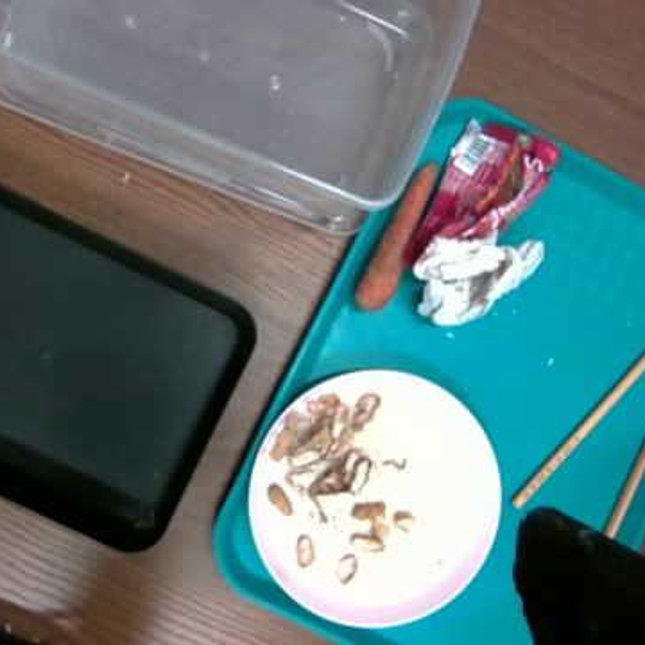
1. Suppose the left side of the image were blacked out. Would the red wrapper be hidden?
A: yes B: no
B
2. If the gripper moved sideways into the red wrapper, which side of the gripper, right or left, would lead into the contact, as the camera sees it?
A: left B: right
B
